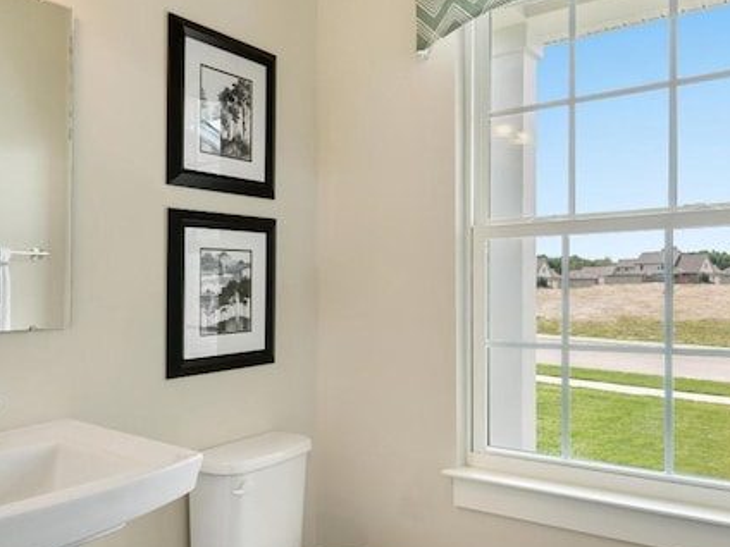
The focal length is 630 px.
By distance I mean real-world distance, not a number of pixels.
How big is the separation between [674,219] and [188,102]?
1371mm

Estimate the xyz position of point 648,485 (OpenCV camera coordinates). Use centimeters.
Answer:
(75, 57, 167)

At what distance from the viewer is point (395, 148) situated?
2099mm

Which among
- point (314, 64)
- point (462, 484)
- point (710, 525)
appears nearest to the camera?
point (710, 525)

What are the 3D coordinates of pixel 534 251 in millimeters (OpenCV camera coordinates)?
(512, -63, 1916)

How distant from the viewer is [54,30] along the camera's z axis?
4.93 ft

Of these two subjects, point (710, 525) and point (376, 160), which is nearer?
point (710, 525)

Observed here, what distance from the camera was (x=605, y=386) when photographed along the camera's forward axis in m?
1.77

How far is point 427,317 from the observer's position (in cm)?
201

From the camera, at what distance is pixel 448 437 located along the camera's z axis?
196cm

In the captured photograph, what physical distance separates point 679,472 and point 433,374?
0.73 m

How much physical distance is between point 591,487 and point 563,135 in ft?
3.33

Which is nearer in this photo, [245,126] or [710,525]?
[710,525]

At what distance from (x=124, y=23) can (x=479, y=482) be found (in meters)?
1.62

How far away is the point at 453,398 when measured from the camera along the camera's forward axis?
1.96 metres

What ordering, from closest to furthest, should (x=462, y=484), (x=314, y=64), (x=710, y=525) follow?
(x=710, y=525) < (x=462, y=484) < (x=314, y=64)

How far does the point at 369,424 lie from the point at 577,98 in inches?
47.9

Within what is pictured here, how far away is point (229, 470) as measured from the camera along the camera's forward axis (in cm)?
169

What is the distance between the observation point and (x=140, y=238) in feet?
5.53

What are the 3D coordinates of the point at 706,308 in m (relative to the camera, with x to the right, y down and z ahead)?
(0.89, 0.09, 1.65)

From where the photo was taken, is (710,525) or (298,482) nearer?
(710,525)

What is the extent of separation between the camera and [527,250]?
1.93m

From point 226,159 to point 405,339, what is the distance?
31.6 inches
